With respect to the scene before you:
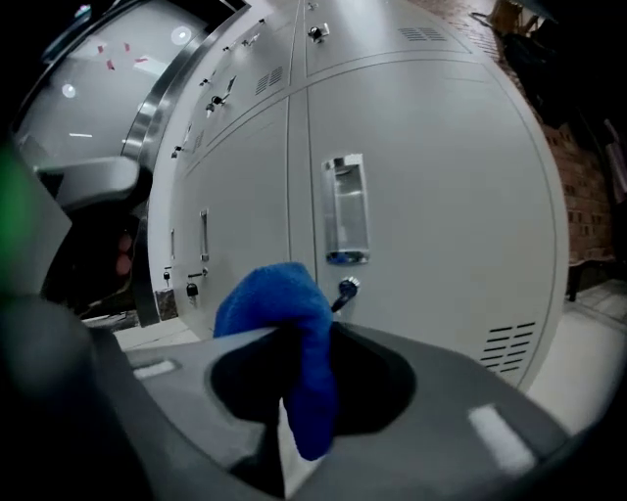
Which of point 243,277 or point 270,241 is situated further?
point 243,277

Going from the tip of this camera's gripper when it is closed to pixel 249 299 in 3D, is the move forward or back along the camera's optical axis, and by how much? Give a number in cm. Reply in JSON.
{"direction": "back", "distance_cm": 2.3}

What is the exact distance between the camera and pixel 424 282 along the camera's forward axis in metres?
0.11

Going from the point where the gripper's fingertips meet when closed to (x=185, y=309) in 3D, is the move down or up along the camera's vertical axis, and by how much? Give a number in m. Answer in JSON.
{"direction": "down", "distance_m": 0.151}

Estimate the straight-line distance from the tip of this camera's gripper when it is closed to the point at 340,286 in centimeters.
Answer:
5.2

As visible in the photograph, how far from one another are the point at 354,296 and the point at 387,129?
6.70 inches

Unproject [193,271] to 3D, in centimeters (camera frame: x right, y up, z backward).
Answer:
(-30.7, -5.7, -31.3)

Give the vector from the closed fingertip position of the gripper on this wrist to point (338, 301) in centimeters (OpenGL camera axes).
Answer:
(3.1, 0.1, -3.5)

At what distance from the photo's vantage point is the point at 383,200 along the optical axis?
122 mm

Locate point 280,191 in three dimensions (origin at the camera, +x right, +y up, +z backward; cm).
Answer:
(-4.1, 7.1, -17.2)

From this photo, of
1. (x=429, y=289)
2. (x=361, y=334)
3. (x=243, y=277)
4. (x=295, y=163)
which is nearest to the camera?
(x=361, y=334)

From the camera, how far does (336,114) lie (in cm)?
13.5

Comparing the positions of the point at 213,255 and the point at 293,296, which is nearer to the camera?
the point at 293,296

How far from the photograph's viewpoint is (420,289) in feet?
0.36

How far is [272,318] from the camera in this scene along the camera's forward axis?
8.5cm

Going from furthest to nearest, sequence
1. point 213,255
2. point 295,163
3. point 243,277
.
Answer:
point 213,255, point 243,277, point 295,163

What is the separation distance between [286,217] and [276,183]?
0.05 m

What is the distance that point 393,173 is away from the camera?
4.57 inches

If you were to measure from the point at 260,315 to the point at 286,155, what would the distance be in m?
0.18

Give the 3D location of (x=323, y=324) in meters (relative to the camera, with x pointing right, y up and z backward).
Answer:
(0.006, -0.051, -0.094)

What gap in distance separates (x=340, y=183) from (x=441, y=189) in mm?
93

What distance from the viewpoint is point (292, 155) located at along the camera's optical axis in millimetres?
163

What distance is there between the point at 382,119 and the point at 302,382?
0.24 meters

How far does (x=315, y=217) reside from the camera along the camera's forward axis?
0.500 feet

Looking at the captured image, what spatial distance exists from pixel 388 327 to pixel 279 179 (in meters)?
0.20

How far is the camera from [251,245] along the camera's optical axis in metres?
0.20
